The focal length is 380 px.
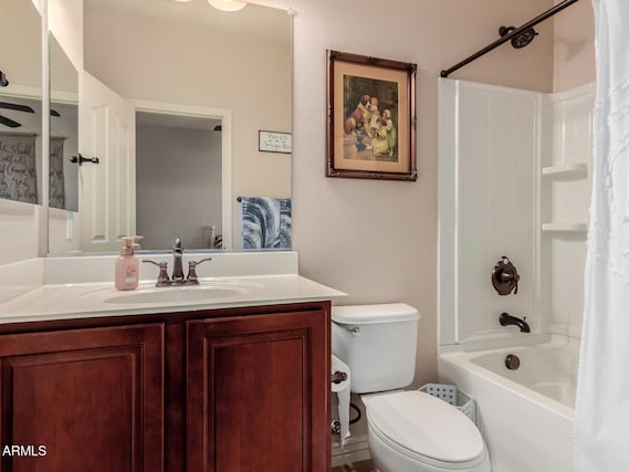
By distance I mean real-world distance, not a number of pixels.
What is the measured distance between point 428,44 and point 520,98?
0.65 m

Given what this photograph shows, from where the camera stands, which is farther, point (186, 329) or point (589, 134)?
point (589, 134)

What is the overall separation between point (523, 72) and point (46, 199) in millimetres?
2490

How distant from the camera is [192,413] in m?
1.05

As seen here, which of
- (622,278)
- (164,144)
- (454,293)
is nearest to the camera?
(622,278)

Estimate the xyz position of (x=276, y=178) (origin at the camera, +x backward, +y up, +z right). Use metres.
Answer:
(-1.71, 0.26, -0.17)

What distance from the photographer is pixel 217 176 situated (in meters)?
1.66

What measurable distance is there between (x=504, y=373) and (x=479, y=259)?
62cm

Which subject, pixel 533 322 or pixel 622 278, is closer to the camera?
pixel 622 278

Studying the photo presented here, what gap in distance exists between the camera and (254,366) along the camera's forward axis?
1112mm

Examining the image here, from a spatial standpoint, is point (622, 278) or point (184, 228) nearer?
point (622, 278)

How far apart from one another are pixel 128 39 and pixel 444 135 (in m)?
1.53

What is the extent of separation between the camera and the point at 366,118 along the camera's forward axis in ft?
6.11

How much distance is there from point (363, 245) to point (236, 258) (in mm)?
623

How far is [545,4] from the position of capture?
90.1 inches

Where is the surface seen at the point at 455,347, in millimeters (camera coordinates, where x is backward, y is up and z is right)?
(-2035, -600, 761)

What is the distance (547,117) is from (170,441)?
2499 mm

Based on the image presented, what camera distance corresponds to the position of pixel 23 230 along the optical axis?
1265 mm

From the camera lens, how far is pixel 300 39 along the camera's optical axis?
174 cm

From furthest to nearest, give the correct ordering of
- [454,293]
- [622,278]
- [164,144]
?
1. [454,293]
2. [164,144]
3. [622,278]

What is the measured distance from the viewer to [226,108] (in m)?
1.67

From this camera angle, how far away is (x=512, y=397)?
5.08 feet

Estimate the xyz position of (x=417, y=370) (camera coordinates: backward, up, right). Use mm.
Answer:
(-1976, -703, 536)
